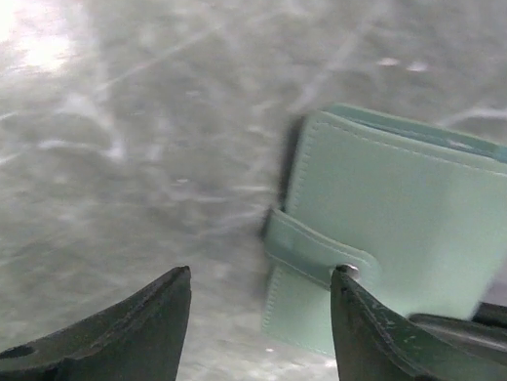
Q: Can you confirm the card holder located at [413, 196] lies to the right of the end effector?
A: yes
Q: How far is it, along the gripper's heading, from the fingertips to the card holder? Give it in centimetres.
A: 1.6 cm in the pointing direction.
